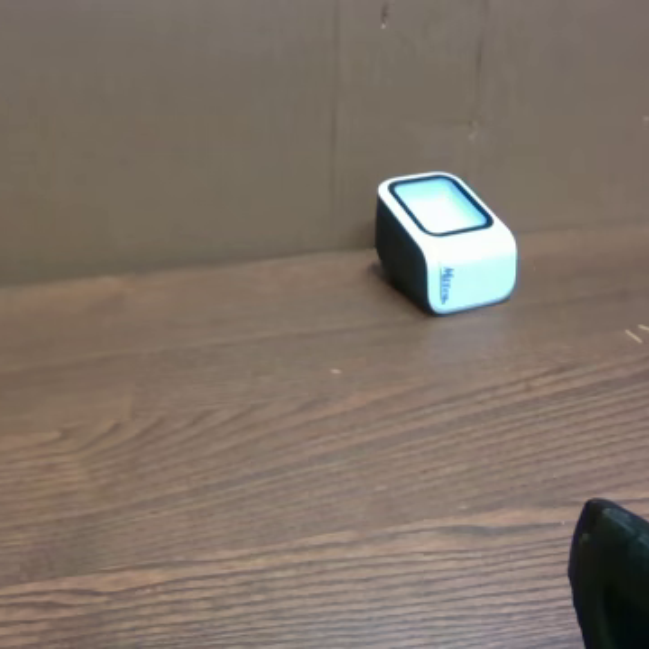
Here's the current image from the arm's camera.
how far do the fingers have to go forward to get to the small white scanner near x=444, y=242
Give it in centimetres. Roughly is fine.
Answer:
40
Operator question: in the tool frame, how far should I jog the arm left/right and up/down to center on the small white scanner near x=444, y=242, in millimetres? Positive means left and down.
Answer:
[-159, 79]
